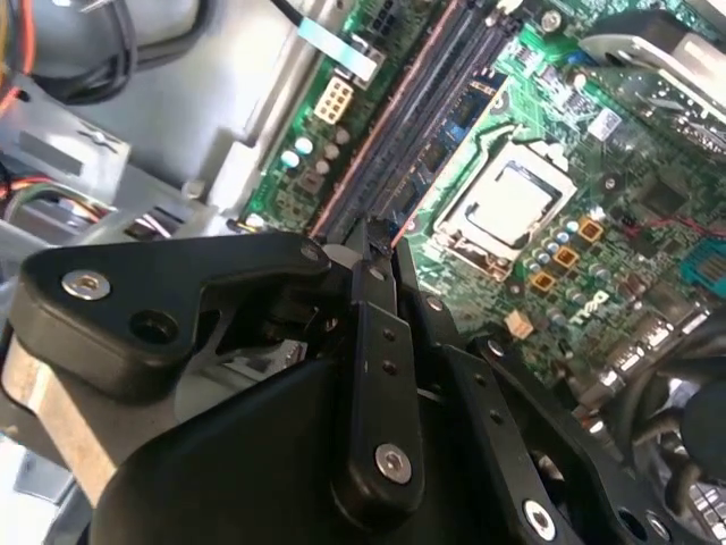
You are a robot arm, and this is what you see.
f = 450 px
Along the camera's viewing axis, the surface at <161, 404> is 7 centimetres out.
The vector from the surface at <161, 404> to the surface at <132, 150> has a length of 22 centimetres.
The surface at <41, 436> is at a depth of 7 centimetres.
